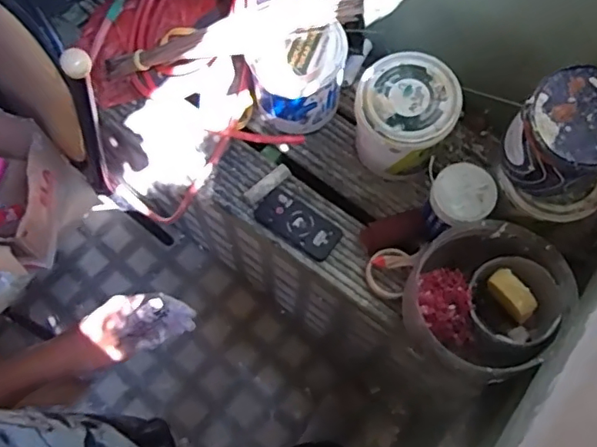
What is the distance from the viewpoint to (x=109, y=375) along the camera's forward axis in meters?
1.505

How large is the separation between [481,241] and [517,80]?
0.308 meters

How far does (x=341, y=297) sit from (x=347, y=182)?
237 millimetres

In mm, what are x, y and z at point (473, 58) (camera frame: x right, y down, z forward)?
(330, -311, 1076)

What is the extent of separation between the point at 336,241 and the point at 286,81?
0.317m

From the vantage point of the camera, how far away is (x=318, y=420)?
1472 millimetres

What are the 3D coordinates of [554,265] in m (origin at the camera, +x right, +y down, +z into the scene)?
(0.404, 0.066, 0.902)

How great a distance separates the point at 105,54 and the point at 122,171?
0.328 metres

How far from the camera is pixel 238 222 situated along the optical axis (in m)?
1.129

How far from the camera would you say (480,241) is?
1061mm

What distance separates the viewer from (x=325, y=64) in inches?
39.38

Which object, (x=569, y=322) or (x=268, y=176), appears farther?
(x=268, y=176)

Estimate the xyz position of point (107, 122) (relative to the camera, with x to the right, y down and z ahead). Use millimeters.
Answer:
(-390, -207, 1164)

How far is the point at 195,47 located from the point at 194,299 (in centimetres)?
77.2

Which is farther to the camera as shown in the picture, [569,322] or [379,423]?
[379,423]

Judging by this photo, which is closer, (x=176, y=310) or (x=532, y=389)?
(x=176, y=310)

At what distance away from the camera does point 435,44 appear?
1092 mm

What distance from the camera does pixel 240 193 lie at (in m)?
1.136

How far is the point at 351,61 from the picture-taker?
1.164 m

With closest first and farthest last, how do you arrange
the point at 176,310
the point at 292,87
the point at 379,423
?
1. the point at 176,310
2. the point at 292,87
3. the point at 379,423

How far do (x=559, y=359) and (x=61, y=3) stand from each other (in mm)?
1214

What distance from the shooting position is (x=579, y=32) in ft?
2.915

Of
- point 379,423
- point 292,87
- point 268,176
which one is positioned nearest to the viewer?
point 292,87
